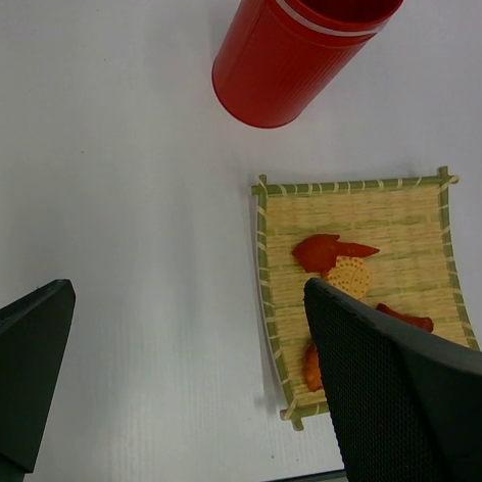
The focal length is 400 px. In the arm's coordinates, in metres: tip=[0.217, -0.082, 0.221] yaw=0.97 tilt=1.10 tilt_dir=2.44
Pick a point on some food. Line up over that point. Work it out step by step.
Food: at (351, 275)
Spot straight below the gripper: (143, 311)
Error right in the picture: about 0.194 m
Error up in the picture: about 0.034 m
Picture right, in the arm's axes = (cos(yaw), sin(yaw)) = (cos(0.97), sin(0.97)) = (0.565, 0.825)
Picture up, in the arm's axes = (-sin(yaw), cos(yaw)) = (-0.825, 0.565)
Move = error right * picture right + error up * picture up = 0.194 * (0.565, 0.825) + 0.034 * (-0.825, 0.565) = (0.082, 0.179) m
Goal = tip + move = (0.217, -0.082) + (0.082, 0.179) = (0.299, 0.097) m
Length of the move = sqrt(0.082^2 + 0.179^2) = 0.197 m
Lined up before moving (within 0.02 m)? 0.197 >= 0.02, so no
